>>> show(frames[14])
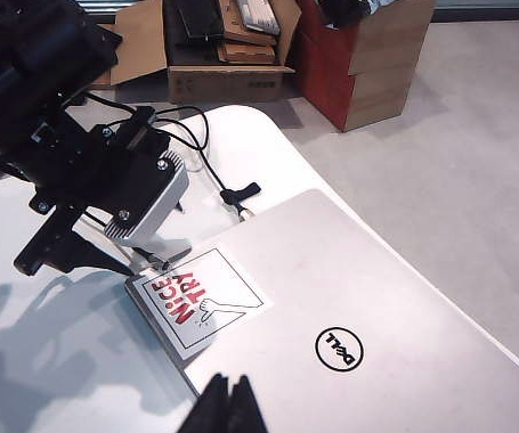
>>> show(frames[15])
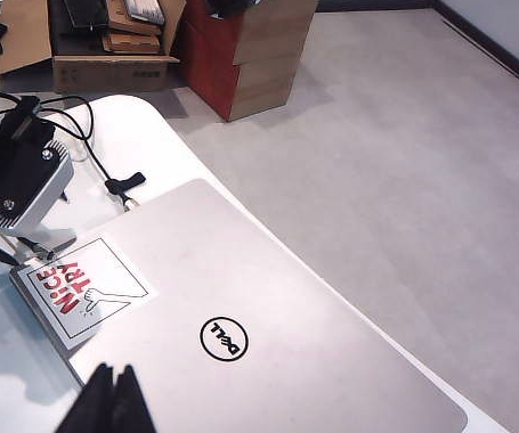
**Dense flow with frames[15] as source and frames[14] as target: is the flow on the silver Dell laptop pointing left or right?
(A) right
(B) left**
(A) right

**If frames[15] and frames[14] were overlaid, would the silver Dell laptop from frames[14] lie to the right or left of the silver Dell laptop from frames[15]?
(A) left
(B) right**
(B) right

